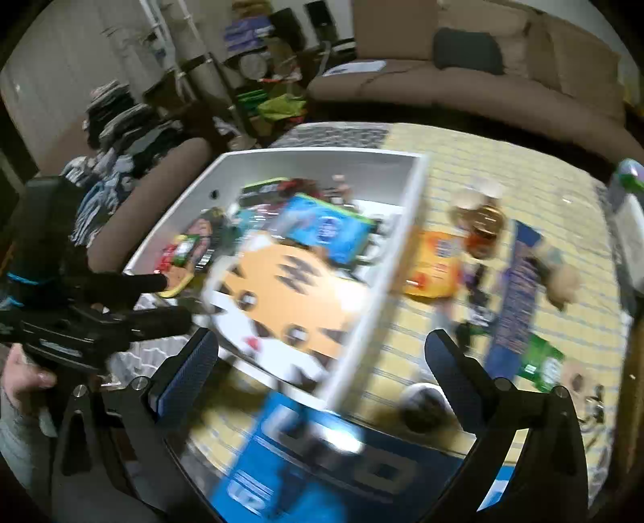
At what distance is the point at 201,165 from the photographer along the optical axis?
3.002 ft

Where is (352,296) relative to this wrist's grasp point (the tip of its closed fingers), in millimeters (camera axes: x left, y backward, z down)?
(-26, -78, -5)

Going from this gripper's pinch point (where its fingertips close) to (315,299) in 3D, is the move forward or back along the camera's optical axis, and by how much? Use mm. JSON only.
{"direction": "forward", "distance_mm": 85}

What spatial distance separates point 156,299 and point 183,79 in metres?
1.103

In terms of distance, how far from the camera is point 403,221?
229mm

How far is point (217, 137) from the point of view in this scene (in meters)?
0.964

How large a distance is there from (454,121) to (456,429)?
105.2 centimetres

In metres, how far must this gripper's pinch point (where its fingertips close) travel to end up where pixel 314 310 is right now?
0.083

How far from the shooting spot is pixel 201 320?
240mm

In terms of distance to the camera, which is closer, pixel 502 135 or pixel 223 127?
pixel 502 135

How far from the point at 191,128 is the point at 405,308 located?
1.141 meters

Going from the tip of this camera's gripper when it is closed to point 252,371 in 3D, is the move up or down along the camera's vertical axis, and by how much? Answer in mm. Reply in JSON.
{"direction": "down", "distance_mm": 53}

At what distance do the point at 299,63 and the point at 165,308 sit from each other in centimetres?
135.5

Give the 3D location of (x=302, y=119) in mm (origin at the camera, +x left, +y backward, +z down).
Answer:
(109, -1325, -845)

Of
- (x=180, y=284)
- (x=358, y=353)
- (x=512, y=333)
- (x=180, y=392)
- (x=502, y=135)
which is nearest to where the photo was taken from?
(x=180, y=392)

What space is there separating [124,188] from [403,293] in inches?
41.96

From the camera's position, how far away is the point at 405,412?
0.206m

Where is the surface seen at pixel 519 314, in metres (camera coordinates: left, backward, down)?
(-0.241, -0.224, 0.067)

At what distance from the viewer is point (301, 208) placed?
1.140ft

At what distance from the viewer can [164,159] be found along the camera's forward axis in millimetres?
845

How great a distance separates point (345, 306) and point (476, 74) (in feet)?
4.094

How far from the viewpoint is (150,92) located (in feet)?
3.187

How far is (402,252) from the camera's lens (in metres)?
0.228

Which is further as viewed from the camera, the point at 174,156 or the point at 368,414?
the point at 174,156

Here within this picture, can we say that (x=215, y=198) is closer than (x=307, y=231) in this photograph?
No

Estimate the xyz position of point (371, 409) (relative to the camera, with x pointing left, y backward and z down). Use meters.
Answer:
(-0.055, -0.227, 0.160)

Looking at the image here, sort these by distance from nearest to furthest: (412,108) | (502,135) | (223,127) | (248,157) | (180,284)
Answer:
1. (180,284)
2. (248,157)
3. (502,135)
4. (412,108)
5. (223,127)
